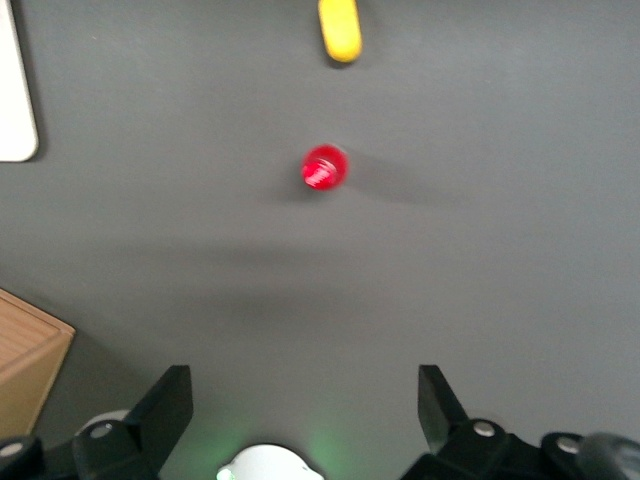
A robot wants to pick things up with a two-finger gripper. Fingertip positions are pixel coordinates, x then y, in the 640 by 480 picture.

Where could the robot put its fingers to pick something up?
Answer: [[286, 154], [353, 187]]

